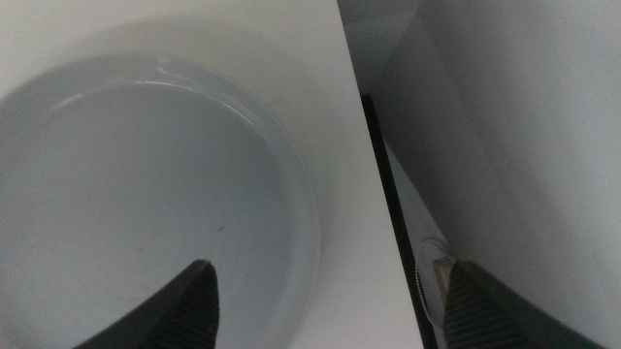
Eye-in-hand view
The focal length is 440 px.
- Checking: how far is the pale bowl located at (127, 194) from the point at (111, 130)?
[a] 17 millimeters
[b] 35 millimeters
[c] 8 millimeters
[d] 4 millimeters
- b
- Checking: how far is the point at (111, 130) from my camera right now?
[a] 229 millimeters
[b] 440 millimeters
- a
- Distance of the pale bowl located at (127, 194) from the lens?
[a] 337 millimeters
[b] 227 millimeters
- b
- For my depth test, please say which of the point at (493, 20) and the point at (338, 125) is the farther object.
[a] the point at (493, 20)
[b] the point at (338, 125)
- a
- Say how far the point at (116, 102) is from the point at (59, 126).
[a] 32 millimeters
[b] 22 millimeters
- a
